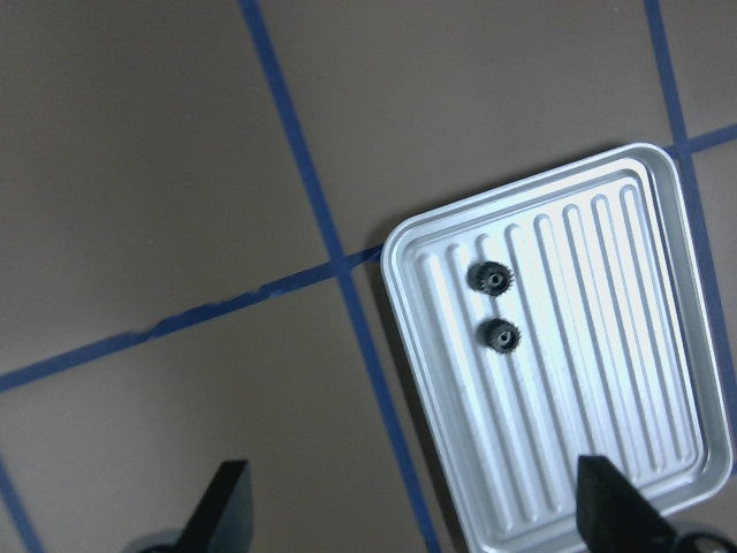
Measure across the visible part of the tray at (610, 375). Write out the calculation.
Real span ~ 20.0 cm
Opposite edges: (422, 404), (706, 315)
Span in the image = sqrt((706 - 422)**2 + (404 - 315)**2) = 298 px
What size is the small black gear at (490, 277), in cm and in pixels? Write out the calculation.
Real span ~ 2.6 cm
Opposite edges: (471, 269), (509, 285)
Span in the image = sqrt((509 - 471)**2 + (285 - 269)**2) = 41 px
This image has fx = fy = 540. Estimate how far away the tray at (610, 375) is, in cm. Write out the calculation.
Depth = focal length * real span / span in the image = 540 * 20.0 / 298 = 36.2 cm
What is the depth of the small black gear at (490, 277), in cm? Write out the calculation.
Depth = focal length * real span / span in the image = 540 * 2.6 / 41 = 34.2 cm
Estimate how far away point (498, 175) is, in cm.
32.8
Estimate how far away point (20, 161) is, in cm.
29.4
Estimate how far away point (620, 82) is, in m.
0.327
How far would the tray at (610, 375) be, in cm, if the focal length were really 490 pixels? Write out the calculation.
Depth = focal length * real span / span in the image = 490 * 20.0 / 298 = 32.9 cm
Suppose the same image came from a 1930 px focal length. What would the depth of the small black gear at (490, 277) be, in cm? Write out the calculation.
Depth = focal length * real span / span in the image = 1930 * 2.6 / 41 = 122.4 cm
